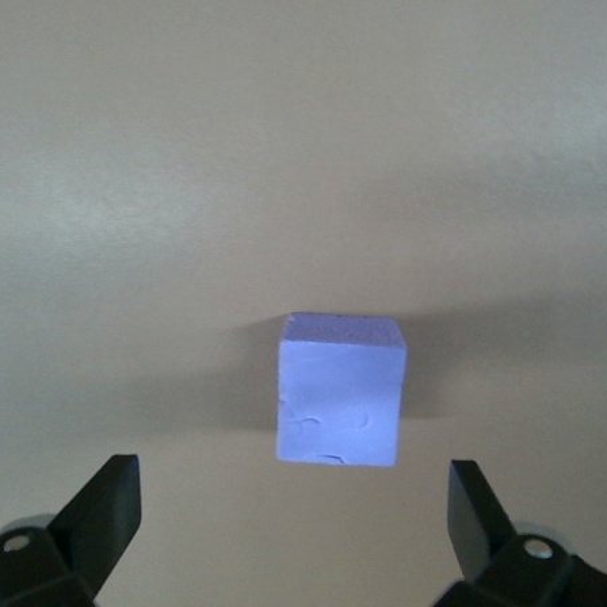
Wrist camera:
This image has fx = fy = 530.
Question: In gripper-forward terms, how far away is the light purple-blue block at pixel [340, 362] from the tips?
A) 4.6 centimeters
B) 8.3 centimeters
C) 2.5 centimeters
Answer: B) 8.3 centimeters

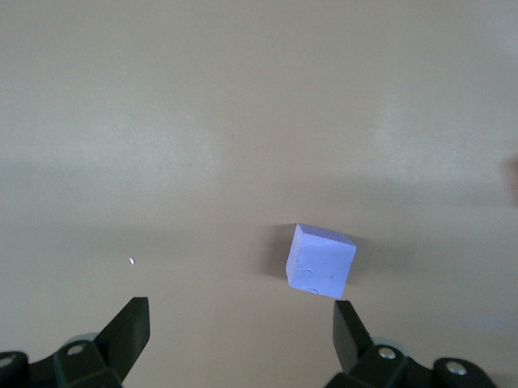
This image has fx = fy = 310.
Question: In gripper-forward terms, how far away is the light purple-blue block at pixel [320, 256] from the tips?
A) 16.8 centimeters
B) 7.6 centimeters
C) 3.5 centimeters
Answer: A) 16.8 centimeters

